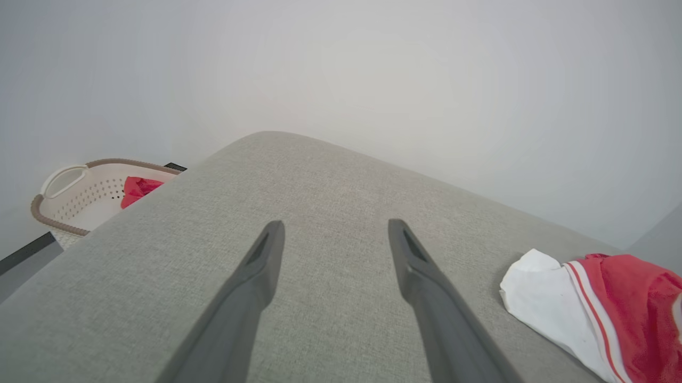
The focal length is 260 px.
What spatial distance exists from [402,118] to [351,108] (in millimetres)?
124

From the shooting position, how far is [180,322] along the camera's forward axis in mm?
189

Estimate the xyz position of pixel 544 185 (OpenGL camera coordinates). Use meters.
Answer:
(0.501, 0.044, -0.629)

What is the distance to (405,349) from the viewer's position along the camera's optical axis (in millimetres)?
208

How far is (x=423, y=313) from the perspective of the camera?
0.233ft

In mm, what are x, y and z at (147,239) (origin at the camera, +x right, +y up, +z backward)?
(-182, -34, -242)

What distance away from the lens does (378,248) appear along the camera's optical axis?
0.929ft

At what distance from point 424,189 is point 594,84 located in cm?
43.8

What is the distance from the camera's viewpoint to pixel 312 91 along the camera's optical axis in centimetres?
63.3

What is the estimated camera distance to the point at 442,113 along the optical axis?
595 mm

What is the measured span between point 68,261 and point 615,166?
3.093 feet

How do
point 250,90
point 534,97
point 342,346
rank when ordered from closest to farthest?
1. point 342,346
2. point 534,97
3. point 250,90

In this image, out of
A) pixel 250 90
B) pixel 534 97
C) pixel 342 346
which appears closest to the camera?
pixel 342 346

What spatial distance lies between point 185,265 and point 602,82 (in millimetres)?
772

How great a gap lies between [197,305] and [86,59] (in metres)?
0.79

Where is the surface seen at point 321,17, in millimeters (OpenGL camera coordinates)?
(-41, 396, -543)

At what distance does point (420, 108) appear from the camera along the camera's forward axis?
1.966ft

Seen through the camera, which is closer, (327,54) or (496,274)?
(496,274)

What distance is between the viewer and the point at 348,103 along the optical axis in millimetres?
630

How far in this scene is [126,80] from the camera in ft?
2.28

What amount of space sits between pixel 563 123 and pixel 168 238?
74.6 cm

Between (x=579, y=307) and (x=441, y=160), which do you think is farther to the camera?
(x=441, y=160)

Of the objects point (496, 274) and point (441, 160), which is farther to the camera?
point (441, 160)
